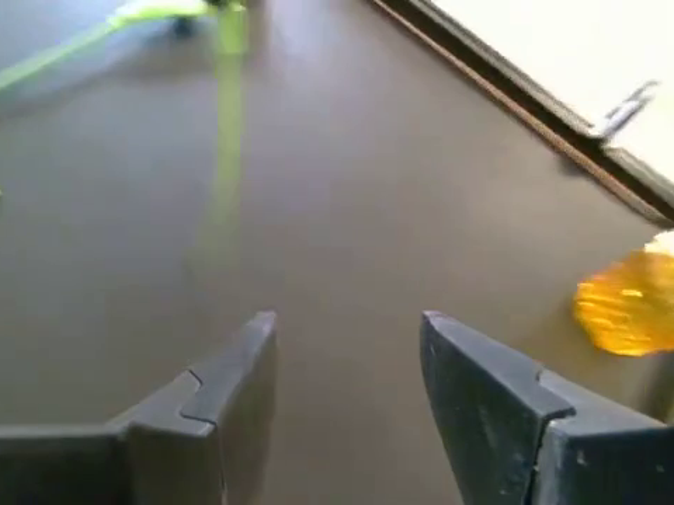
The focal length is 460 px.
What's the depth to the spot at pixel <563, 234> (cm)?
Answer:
37.4 centimetres
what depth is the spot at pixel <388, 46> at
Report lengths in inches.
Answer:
16.5 inches
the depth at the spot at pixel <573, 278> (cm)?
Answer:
35.8 centimetres
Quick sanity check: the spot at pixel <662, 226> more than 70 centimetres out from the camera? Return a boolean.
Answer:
False
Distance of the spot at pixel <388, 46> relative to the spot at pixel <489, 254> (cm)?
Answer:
21.4 centimetres
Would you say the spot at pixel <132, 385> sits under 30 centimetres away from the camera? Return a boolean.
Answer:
True
